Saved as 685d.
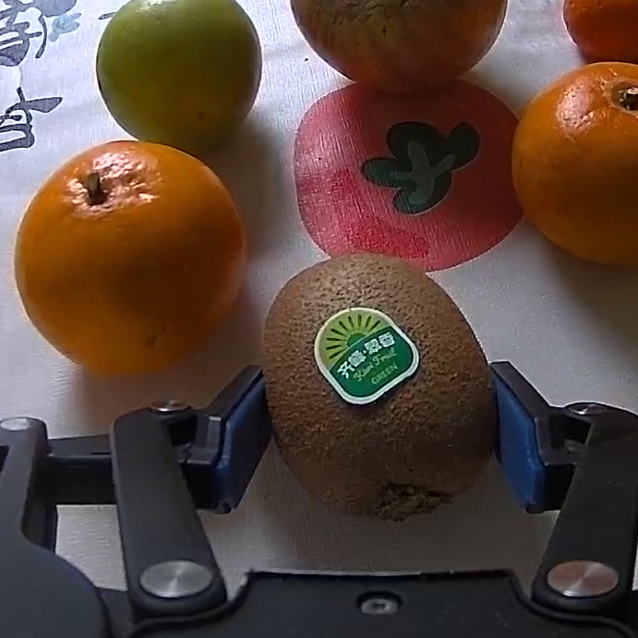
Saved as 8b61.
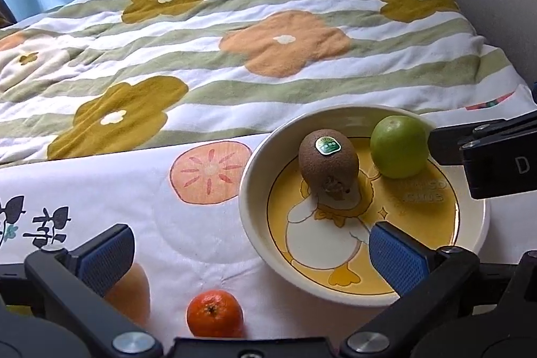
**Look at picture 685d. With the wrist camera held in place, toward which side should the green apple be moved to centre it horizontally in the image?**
Right.

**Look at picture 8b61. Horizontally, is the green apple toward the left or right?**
Right.

